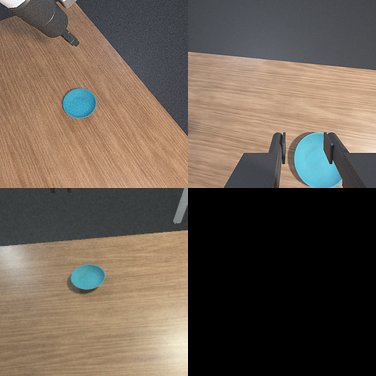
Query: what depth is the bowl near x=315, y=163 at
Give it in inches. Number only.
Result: 14.2
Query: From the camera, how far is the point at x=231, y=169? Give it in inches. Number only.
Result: 15.4
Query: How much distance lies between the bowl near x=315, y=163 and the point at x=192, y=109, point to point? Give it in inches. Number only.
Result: 15.2
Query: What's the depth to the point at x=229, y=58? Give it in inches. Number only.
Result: 20.4
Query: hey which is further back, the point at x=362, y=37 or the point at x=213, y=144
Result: point at x=362, y=37
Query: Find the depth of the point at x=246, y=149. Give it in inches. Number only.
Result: 15.8
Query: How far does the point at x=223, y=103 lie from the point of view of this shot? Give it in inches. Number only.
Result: 18.1
